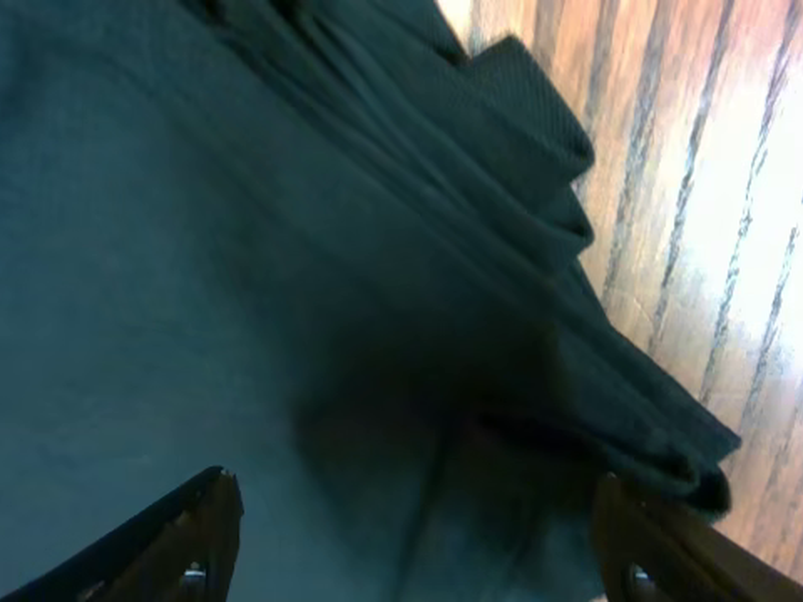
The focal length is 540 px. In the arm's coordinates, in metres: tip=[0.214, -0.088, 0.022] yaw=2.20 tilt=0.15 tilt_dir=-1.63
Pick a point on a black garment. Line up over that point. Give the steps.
Black garment: at (240, 233)
Where the gripper would land: (427, 423)
Gap right in the image ~ -0.039 m
Gap up in the image ~ 0.040 m
Image right, in the arm's axes = (cos(yaw), sin(yaw)) = (cos(2.20), sin(2.20)) = (-0.589, 0.808)
Image up, in the arm's axes = (-sin(yaw), cos(yaw)) = (-0.808, -0.589)
Move = gap right * image right + gap up * image up = -0.039 * (-0.589, 0.808) + 0.040 * (-0.808, -0.589) = (-0.009, -0.055) m
Goal = tip + move = (0.214, -0.088) + (-0.009, -0.055) = (0.205, -0.143) m
Distance to move = sqrt((-0.009)**2 + (-0.055)**2) = 0.056 m
Lined up before moving (within 0.02 m)? 0.056 >= 0.02, so no
